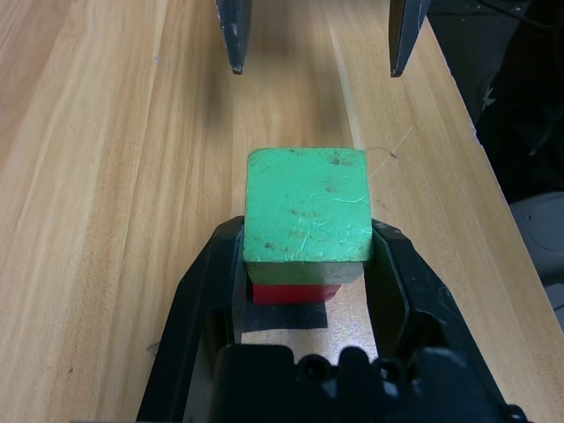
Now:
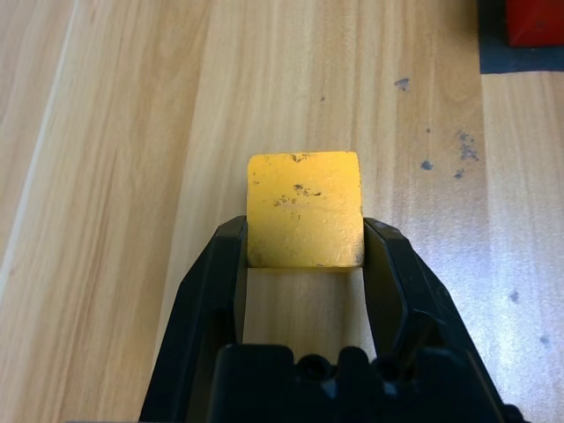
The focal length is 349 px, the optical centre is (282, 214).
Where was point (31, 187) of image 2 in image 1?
out of view
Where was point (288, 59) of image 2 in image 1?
[41, 300]
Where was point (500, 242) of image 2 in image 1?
out of view
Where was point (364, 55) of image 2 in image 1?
[122, 295]
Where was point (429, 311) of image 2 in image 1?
on the gripper
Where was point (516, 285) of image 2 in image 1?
out of view
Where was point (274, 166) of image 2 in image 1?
moved
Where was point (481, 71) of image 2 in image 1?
hidden
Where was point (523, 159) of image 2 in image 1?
hidden
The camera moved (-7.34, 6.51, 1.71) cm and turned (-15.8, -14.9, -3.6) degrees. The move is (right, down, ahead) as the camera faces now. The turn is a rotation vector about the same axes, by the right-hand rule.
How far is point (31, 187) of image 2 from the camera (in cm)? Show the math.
Same point in image 1: out of view, so can't triangulate
Estimated depth ≈ 18.2 cm
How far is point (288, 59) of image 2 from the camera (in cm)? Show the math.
Same point in image 1: (41, 300)
Lens distortion: small
Corrected for the turn = (41, 300) rotated by (15.8, 14.9, 3.6) degrees = (159, 187)
Parallax in x = 159 − 288 = -129 px
Pixels from centre = 159 − 282 = -123 px
Depth = (focal length × move right − pixels from centre × move ahead) / parallax = (349 × (-7.34) − (-123) × 1.71) / (-129) = (-2561.66 − (-210.33)) / (-129) = -2351.33 / (-129) = 18.2 cm
